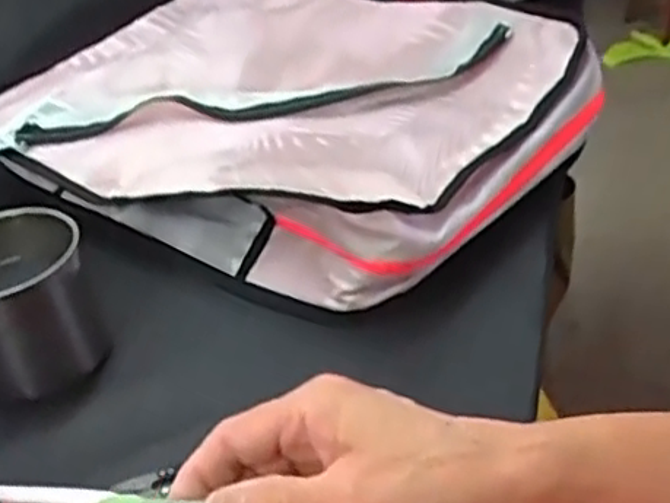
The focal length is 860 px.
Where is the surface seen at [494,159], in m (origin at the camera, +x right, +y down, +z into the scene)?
(0.121, -0.070, 0.657)

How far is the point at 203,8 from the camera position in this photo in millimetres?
948

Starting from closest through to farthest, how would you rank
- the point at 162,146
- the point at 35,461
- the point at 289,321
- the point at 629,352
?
the point at 35,461
the point at 289,321
the point at 162,146
the point at 629,352

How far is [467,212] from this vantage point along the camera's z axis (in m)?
0.63

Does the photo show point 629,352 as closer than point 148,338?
No

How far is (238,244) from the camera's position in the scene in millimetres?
671

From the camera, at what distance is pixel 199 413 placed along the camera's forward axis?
1.952 ft

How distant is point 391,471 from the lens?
0.31 metres

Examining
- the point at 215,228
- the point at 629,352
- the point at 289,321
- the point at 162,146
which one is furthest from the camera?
the point at 629,352

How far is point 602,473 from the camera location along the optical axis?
0.33m

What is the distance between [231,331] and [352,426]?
1.044ft

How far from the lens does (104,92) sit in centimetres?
81.3

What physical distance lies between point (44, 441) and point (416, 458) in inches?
13.62

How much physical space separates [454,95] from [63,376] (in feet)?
1.33

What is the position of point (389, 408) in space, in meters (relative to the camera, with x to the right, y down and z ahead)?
(0.021, 0.062, 0.335)

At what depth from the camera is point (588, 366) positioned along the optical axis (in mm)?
1673

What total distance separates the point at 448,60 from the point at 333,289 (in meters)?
0.33

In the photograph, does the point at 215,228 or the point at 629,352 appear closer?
the point at 215,228

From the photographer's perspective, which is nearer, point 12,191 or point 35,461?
point 35,461

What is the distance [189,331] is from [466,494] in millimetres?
372

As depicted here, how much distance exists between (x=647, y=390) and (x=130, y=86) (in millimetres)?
1292

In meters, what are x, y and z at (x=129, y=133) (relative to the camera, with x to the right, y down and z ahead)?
(-0.184, -0.105, 0.781)

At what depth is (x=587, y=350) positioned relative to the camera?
1678mm
